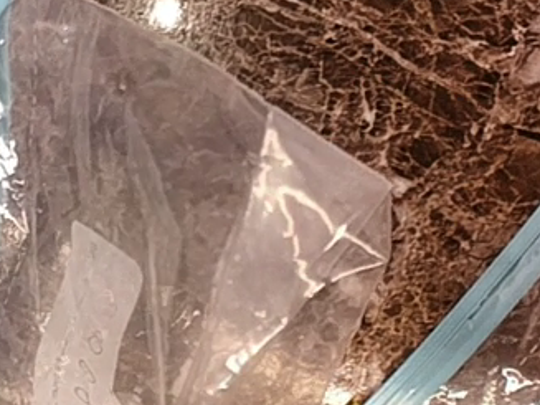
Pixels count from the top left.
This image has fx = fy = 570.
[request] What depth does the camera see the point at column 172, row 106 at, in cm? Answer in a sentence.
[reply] The point at column 172, row 106 lies at roughly 16.5 centimeters from the camera.
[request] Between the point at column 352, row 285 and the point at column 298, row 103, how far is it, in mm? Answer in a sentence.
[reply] distance from the point at column 298, row 103 to the point at column 352, row 285 is roughly 53 millimeters
